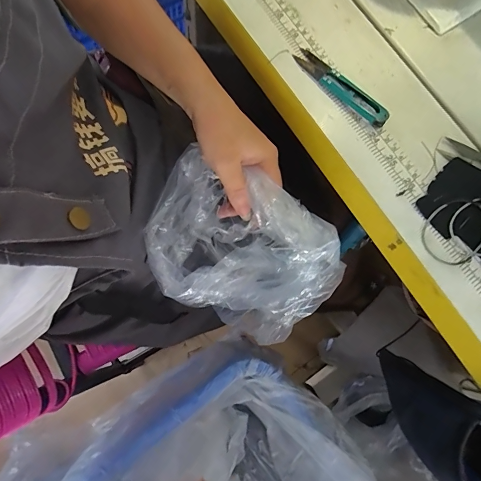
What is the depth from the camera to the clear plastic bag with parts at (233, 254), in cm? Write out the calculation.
Edges: (156, 204), (332, 294)
True size across the view: about 19.5 cm
Apparent size = sqrt((332 - 156)^2 + (294 - 204)^2) = 198 px
Focal length: about 350 px
Distance from the camera = focal length * true size / apparent size = 350 * 19.5 / 198 = 34.5 cm
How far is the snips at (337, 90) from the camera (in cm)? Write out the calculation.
Edges: (293, 54), (383, 125)
True size across the view: about 10.4 cm
Apparent size = sqrt((383 - 293)^2 + (125 - 54)^2) = 115 px
Distance from the camera = focal length * true size / apparent size = 350 * 10.4 / 115 = 31.7 cm
